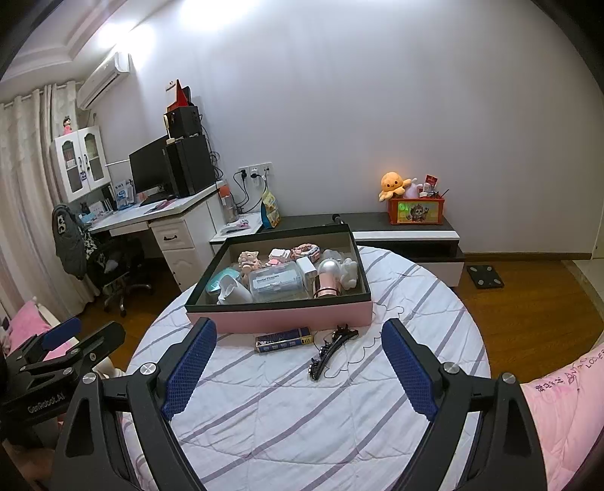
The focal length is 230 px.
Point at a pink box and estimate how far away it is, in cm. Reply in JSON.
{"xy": [279, 315], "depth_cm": 31.6}
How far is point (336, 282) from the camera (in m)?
0.36
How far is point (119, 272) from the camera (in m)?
1.50
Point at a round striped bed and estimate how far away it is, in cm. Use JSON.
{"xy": [302, 396], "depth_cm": 24.0}
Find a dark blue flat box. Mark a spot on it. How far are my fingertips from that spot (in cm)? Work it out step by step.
Where the fingertips would meet: at (299, 323), depth ≈ 12.9 cm
Dark blue flat box: at (284, 339), depth ≈ 30.7 cm
Forward = object depth − fingertip depth = 30.7 − 12.9 = 17.8 cm
Right of the fingertips ≈ -1.9 cm
Down from the fingertips ≈ 7.4 cm
Straight-line distance = √(forward² + right² + down²) = √(17.8² + (-1.9)² + 7.4²) = 19.4 cm
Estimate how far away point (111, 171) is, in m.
1.74
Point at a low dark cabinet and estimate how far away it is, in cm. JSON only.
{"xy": [407, 234], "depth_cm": 113.6}
